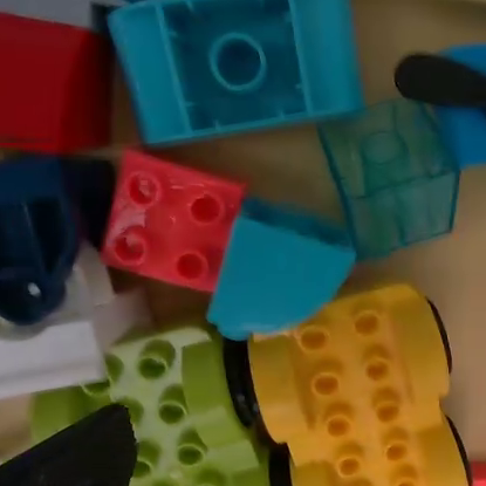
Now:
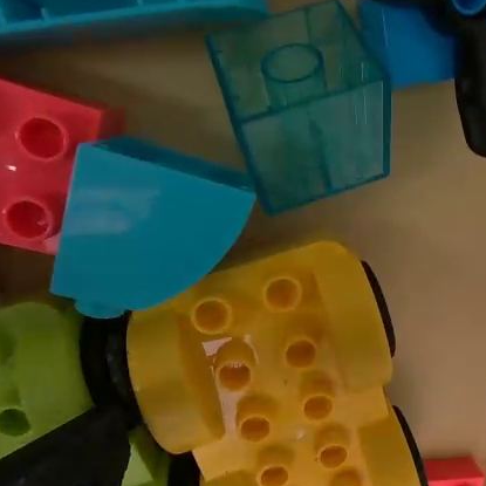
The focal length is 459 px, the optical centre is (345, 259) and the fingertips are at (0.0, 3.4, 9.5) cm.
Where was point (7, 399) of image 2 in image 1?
[167, 397]
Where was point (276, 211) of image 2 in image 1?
[364, 258]
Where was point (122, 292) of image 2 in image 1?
[255, 321]
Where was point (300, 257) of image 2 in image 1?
[381, 296]
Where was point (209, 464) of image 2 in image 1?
[299, 453]
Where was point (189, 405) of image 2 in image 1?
[292, 406]
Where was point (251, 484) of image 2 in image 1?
[331, 471]
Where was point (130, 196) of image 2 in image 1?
[269, 254]
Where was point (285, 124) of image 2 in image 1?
[380, 198]
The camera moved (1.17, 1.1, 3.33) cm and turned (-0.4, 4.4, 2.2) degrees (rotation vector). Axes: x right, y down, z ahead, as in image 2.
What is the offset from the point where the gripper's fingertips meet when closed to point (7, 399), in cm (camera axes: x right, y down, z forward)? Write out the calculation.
Match in image 1: (167, 397)
Lens distortion: small
Corrected for the turn = (167, 397) rotated by (0.4, -4.4, -2.2) degrees = (131, 406)
Shift in x = 131 - 7 = 124 px
Pixels from centre = 131 - 345 = -214 px
Depth = (focal length * move right - pixels from centre * move ahead) / shift = (459 * 1.17 - (-214) * 3.33) / 124 = (537.03 - (-712.62)) / 124 = 1249.65 / 124 = 10.1 cm
Right of the camera = (x - centre x) * depth / focal length = (7 - 345) * 10.1 / 459 = -7.4 cm
Down from the camera = (y - centre y) * depth / focal length = (399 - 259) * 10.1 / 459 = 3.1 cm
From the fingertips = (right, down, depth) - fingertips = (-7.4, 3.1, 10.1) - (0.0, 3.4, 9.5) = (-7.4, -0.3, 0.6) cm
Is that point where the fingertips would close? no
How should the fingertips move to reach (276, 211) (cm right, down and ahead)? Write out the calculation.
Match in image 1: (364, 258)
Lens distortion: small
Corrected for the turn = (364, 258) rotated by (0.4, -4.4, -2.2) degrees = (329, 255)
Shift in x = 329 - 276 = 53 px
Pixels from centre = 329 - 345 = -16 px
Depth = (focal length * move right - pixels from centre * move ahead) / shift = (459 * 1.17 - (-16) * 3.33) / 53 = (537.03 - (-53.28)) / 53 = 590.31 / 53 = 11.1 cm
Right of the camera = (x - centre x) * depth / focal length = (276 - 345) * 11.1 / 459 = -1.7 cm
Down from the camera = (y - centre y) * depth / focal length = (211 - 259) * 11.1 / 459 = -1.2 cm
From the fingertips = (right, down, depth) - fingertips = (-1.7, -1.2, 11.1) - (0.0, 3.4, 9.5) = (-1.7, -4.6, 1.6) cm
Is that point where the fingertips would close? no
